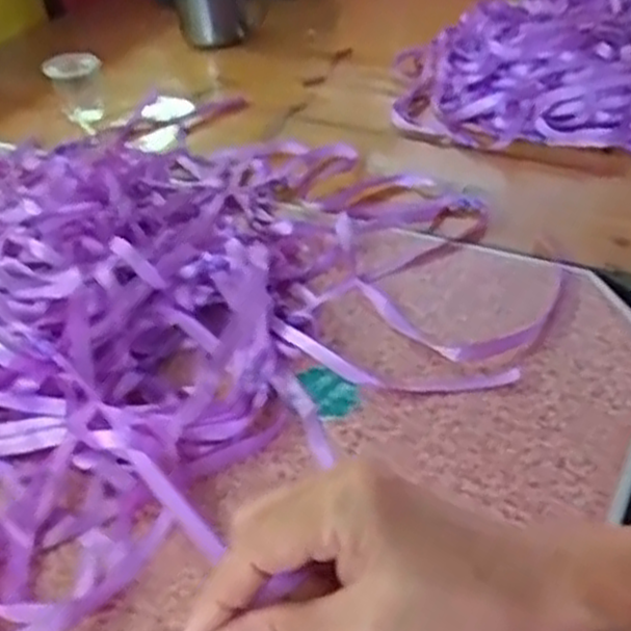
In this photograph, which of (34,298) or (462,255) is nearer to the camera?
(34,298)

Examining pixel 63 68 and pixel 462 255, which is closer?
pixel 462 255

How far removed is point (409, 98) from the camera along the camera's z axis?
0.80 m

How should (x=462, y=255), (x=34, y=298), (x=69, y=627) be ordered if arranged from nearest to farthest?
(x=69, y=627)
(x=34, y=298)
(x=462, y=255)

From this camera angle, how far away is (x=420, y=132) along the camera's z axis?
29.48 inches

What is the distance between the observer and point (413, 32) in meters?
1.02

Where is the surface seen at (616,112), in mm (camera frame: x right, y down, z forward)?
(253, -170, 688)

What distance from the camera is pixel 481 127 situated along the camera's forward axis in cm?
73.5

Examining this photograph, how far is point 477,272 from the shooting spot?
574 millimetres

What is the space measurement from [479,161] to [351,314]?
24.0cm

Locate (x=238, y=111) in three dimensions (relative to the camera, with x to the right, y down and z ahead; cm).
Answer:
(-7.7, -20.3, 82.9)

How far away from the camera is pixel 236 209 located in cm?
66.5

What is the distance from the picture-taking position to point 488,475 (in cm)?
44.1

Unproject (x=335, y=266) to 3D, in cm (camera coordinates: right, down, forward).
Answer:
(1.4, -3.5, 59.7)

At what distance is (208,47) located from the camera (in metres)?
0.96

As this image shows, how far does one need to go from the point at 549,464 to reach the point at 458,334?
114 millimetres

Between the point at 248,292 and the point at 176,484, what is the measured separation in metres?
0.16

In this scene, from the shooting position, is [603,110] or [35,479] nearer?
[35,479]

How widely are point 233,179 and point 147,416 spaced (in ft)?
0.97

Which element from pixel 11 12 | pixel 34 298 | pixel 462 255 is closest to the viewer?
pixel 34 298

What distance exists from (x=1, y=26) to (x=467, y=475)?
32.93 inches

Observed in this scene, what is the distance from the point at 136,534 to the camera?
0.44 metres

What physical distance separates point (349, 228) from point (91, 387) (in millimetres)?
235
